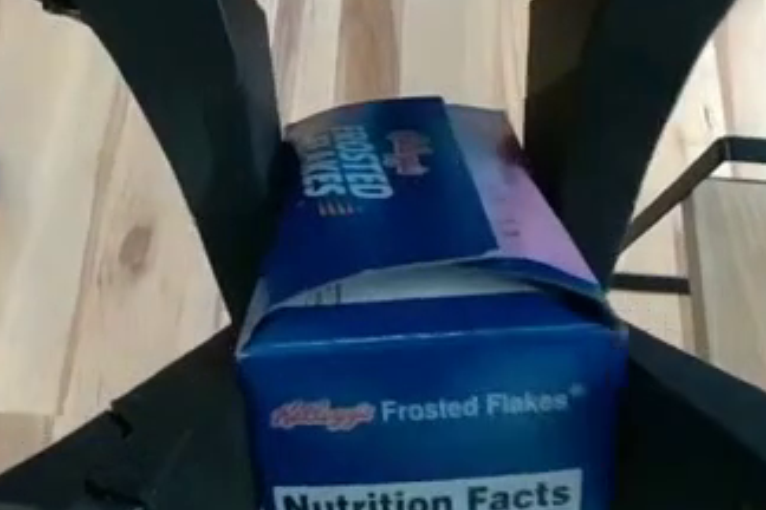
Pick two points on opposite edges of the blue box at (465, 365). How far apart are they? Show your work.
Actual size ≈ 4.2 cm
Opposite edges: (239, 365), (622, 365)
Apparent size = 622 − 239 = 383 px
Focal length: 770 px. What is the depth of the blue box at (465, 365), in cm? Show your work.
Distance = focal length × actual size / apparent size = 770 × 4.2 / 383 = 8.4 cm
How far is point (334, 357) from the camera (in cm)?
8.2
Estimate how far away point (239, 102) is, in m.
0.104
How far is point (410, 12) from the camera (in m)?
0.538
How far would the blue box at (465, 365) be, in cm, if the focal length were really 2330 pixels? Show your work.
Distance = focal length × actual size / apparent size = 2330 × 4.2 / 383 = 25.6 cm
